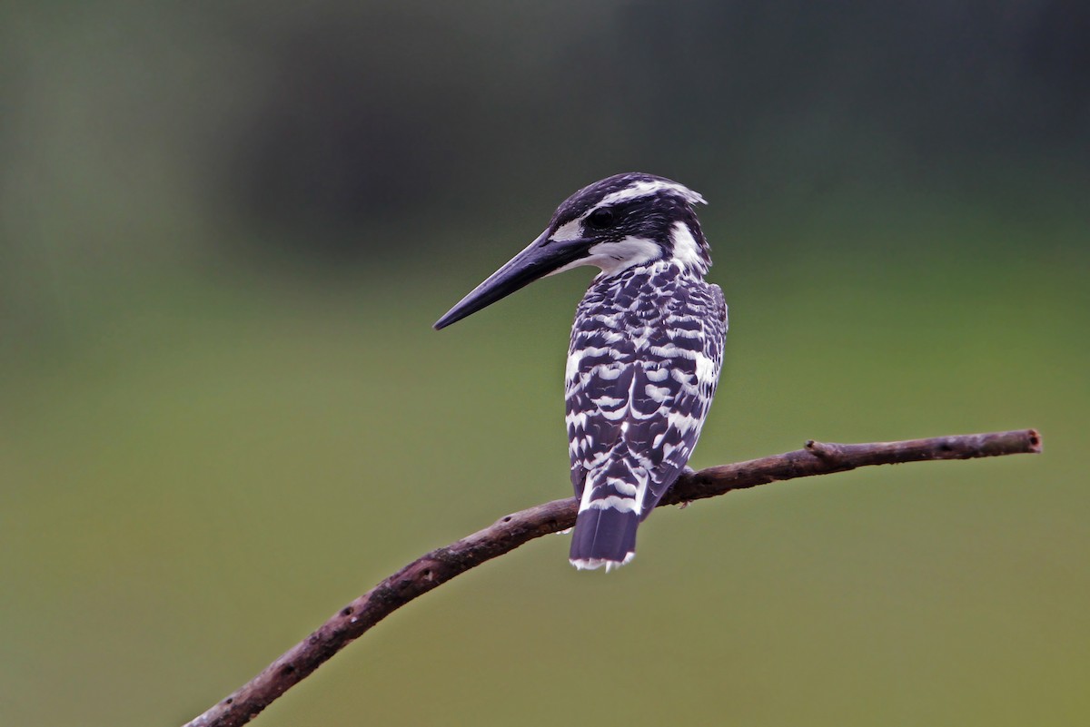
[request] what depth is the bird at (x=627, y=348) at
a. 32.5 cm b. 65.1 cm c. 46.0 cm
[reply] b
